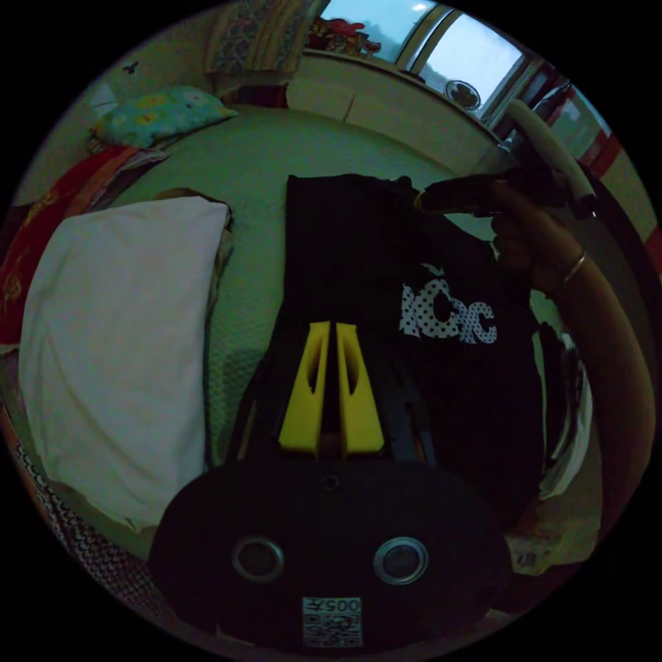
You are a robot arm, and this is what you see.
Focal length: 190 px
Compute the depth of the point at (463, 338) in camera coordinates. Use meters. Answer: 0.342 m
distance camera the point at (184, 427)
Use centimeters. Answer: 15.3 cm
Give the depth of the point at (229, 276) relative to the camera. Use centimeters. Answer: 26.1 cm
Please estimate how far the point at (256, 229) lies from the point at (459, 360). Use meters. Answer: 0.453 m
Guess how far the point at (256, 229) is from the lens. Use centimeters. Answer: 30.3 cm
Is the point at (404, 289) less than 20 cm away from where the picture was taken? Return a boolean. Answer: false
